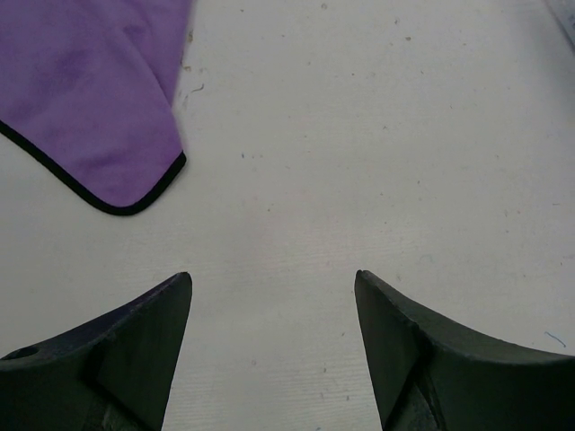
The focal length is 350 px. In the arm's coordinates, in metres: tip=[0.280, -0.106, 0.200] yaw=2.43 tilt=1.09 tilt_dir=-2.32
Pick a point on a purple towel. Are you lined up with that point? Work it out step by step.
Purple towel: pixel (88, 66)
Going straight down, the gripper lands at: (267, 293)
Error right in the picture ≈ -0.192 m
Error up in the picture ≈ 0.228 m
Picture right, in the arm's axes = (cos(yaw), sin(yaw)) = (cos(2.43), sin(2.43)) = (-0.757, 0.653)
Picture up, in the arm's axes = (-sin(yaw), cos(yaw)) = (-0.653, -0.757)
Move = error right * picture right + error up * picture up = -0.192 * (-0.757, 0.653) + 0.228 * (-0.653, -0.757) = (-0.004, -0.298) m
Goal = tip + move = (0.280, -0.106) + (-0.004, -0.298) = (0.276, -0.404) m
Distance to move = sqrt((-0.004)^2 + (-0.298)^2) = 0.298 m
Lined up (within 0.02 m)? 0.298 >= 0.02, so no
